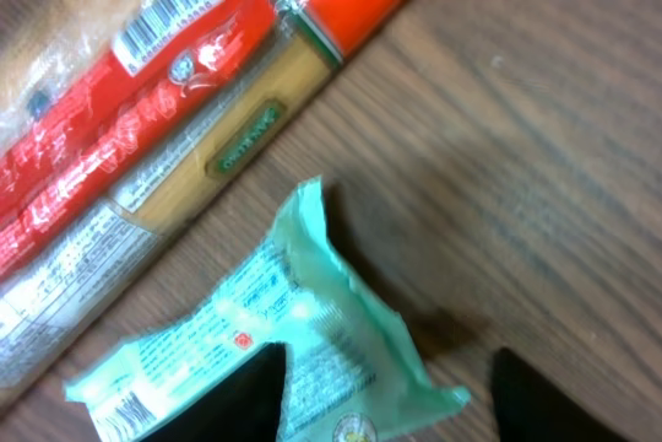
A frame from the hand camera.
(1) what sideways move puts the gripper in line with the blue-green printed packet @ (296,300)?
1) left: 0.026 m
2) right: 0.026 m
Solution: 1
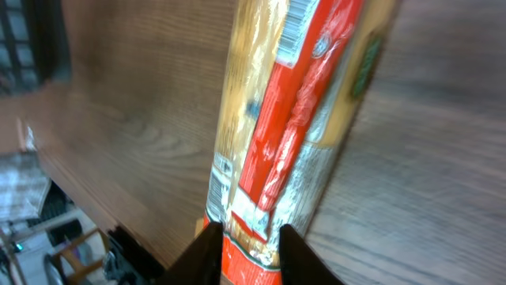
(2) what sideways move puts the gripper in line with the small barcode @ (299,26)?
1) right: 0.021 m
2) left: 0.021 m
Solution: 1
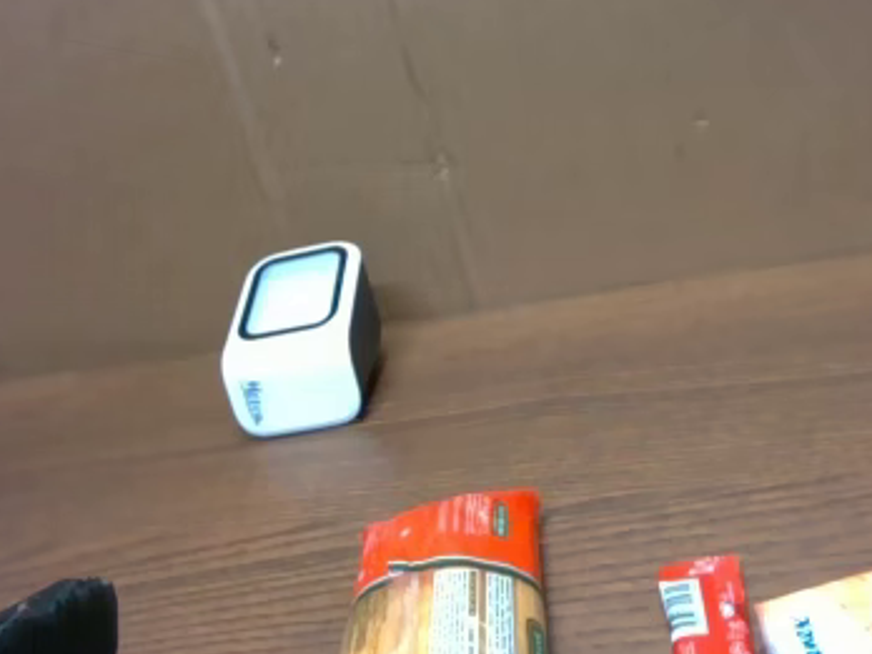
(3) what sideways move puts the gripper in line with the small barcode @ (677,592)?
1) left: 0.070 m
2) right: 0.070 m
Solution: 2
